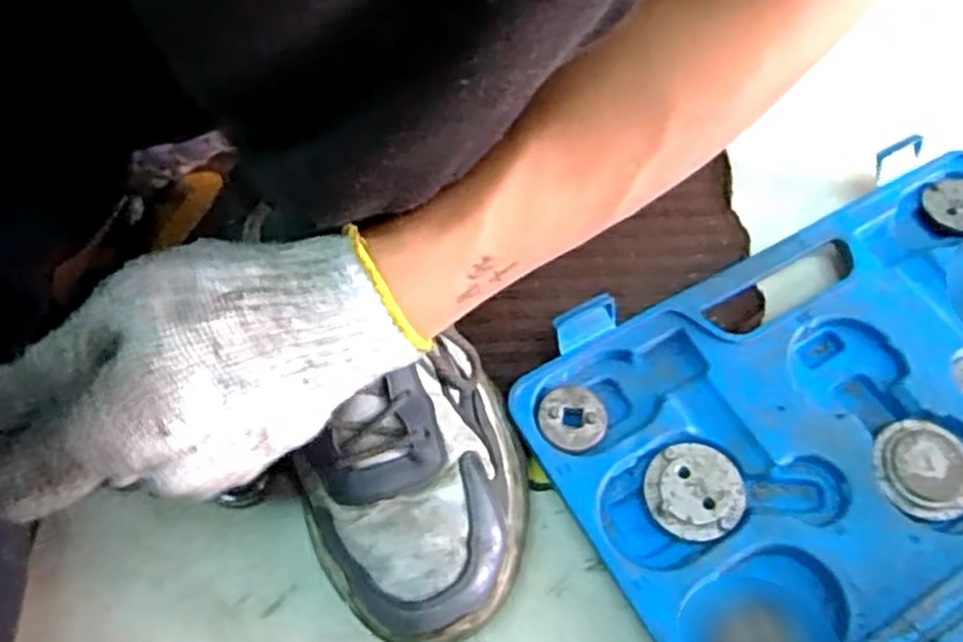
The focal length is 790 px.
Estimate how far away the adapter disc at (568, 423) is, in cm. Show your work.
Endpoints: (536, 418), (608, 418)
True size ≈ 3.7 cm
Size in pixels = 608 - 536 = 72 px
Distance = focal length × true size / size in pixels = 790 × 3.7 / 72 = 40.6 cm
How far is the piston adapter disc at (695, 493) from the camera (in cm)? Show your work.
Endpoints: (642, 491), (746, 491)
True size ≈ 5.2 cm
Size in pixels = 746 - 642 = 104 px
Distance = focal length × true size / size in pixels = 790 × 5.2 / 104 = 39.5 cm
